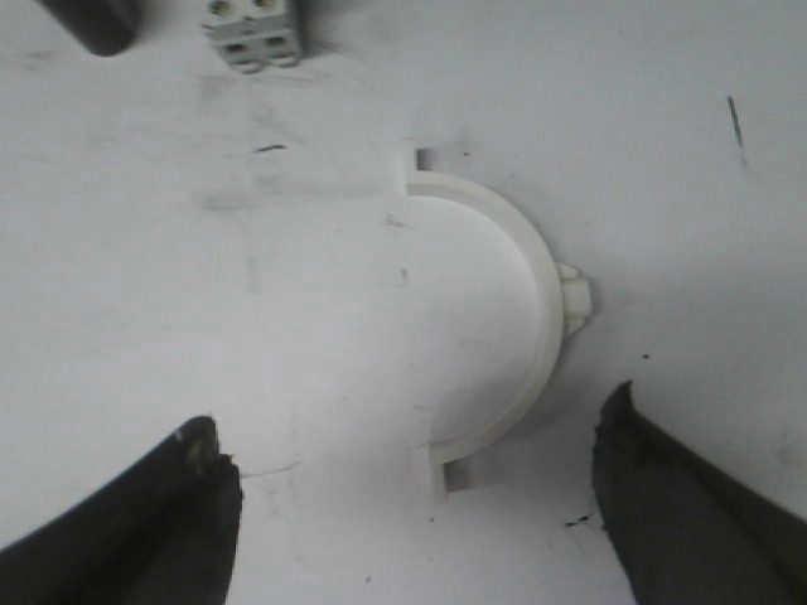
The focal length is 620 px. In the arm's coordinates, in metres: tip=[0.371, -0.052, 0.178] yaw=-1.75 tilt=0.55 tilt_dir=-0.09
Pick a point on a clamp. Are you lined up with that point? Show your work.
Clamp: at (541, 282)
Where the gripper would land: (433, 429)
Gap right in the image ≈ 0.050 m
Gap up in the image ≈ 0.062 m
Image right, in the arm's axes = (cos(yaw), sin(yaw)) = (cos(-1.75), sin(-1.75)) = (-0.178, -0.984)
Image up, in the arm's axes = (-sin(yaw), cos(yaw)) = (0.984, -0.178)
Move = gap right × image right + gap up × image up = 0.050 × (-0.178, -0.984) + 0.062 × (0.984, -0.178) = (0.052, -0.060) m
Goal = tip + move = (0.371, -0.052) + (0.052, -0.060) = (0.423, -0.112) m
Length of the move = √(0.052² + (-0.060)²) = 0.079 m
Lined up (within 0.02 m)? 0.079 ≥ 0.02, so no
